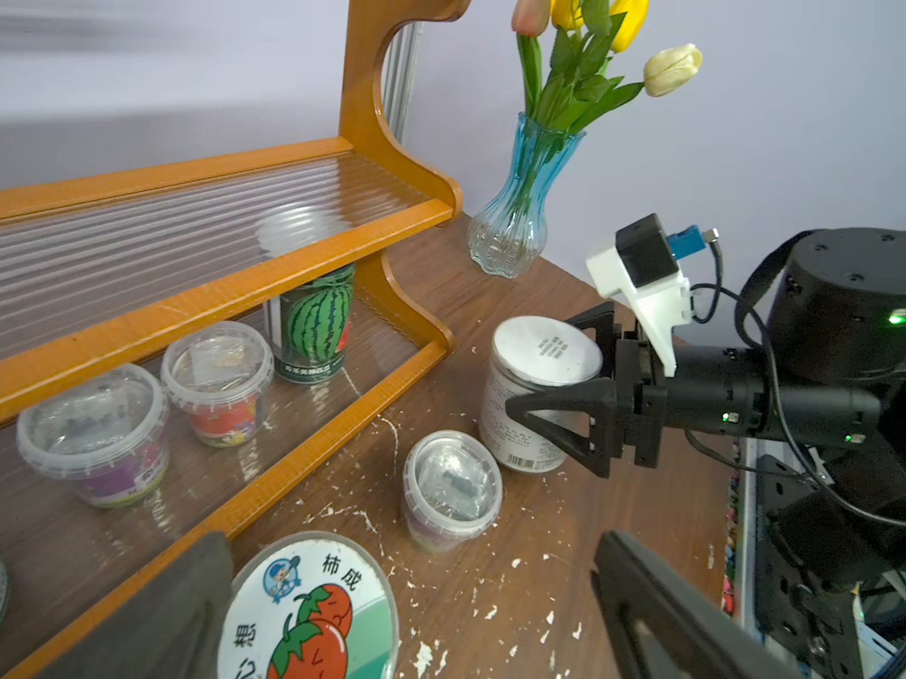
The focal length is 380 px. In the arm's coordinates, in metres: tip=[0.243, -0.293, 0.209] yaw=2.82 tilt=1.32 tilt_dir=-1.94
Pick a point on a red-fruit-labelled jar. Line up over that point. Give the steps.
Red-fruit-labelled jar: at (313, 611)
Going straight down, the gripper lands at: (358, 658)
Error right in the picture ≈ -0.022 m
Error up in the picture ≈ 0.015 m
Picture right, in the arm's axes = (cos(yaw), sin(yaw)) = (cos(2.82), sin(2.82)) = (-0.949, 0.316)
Picture up, in the arm's axes = (-sin(yaw), cos(yaw)) = (-0.316, -0.949)
Move = error right · picture right + error up · picture up = -0.022 · (-0.949, 0.316) + 0.015 · (-0.316, -0.949) = (0.016, -0.021) m
Target = tip + move = (0.243, -0.293) + (0.016, -0.021) = (0.259, -0.314) m
Length of the move = √(0.016² + (-0.021)²) = 0.026 m
Lined up before the move (within 0.02 m)? 0.026 ≥ 0.02, so no
